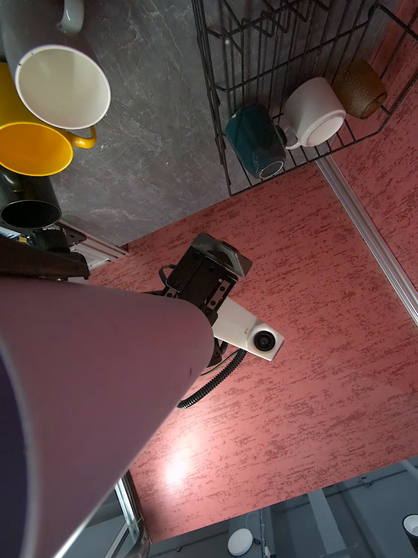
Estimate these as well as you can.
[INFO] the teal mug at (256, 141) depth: 0.435m
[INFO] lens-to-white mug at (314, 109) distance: 0.432m
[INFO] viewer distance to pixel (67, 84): 0.270m
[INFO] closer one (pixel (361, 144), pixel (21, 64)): pixel (21, 64)
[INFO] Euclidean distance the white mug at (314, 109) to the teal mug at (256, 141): 0.113m
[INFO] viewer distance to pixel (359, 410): 0.707m
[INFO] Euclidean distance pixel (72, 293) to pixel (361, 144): 0.804m
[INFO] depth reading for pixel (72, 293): 0.070m
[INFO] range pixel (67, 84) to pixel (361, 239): 0.803m
